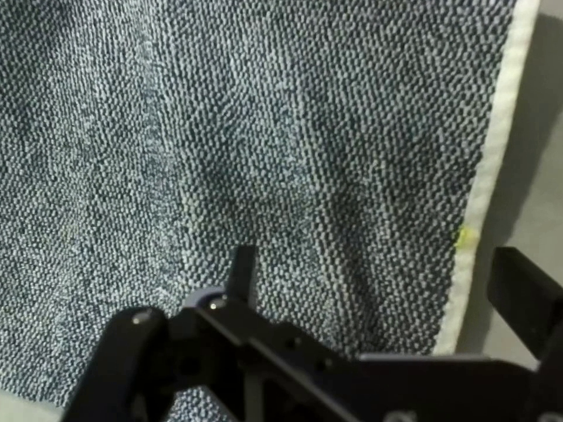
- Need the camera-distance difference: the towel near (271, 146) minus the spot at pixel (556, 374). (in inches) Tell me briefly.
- The gap is 4.8 inches.
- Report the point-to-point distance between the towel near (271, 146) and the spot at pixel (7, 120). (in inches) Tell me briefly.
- Close to 6.2 inches.
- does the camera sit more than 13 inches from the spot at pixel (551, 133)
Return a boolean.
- false
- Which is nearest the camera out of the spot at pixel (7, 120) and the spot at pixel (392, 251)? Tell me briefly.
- That would be the spot at pixel (392, 251).
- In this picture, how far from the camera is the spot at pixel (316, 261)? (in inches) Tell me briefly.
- Somewhere near 7.4 inches.
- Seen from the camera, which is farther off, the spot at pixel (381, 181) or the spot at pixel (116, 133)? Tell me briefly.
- The more distant is the spot at pixel (116, 133).
